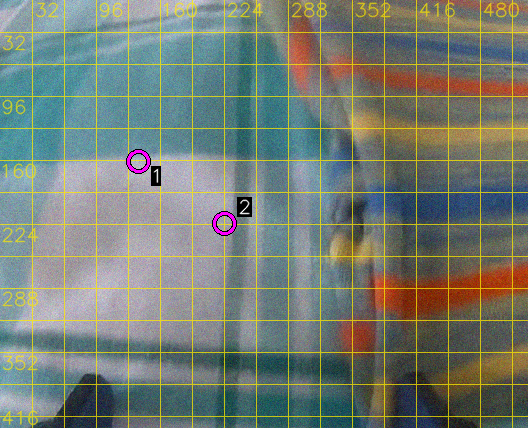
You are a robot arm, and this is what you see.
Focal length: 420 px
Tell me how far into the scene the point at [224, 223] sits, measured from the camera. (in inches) 5.4 inches
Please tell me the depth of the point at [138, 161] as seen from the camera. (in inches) 6.0 inches
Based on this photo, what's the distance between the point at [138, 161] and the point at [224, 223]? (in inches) 1.7 inches
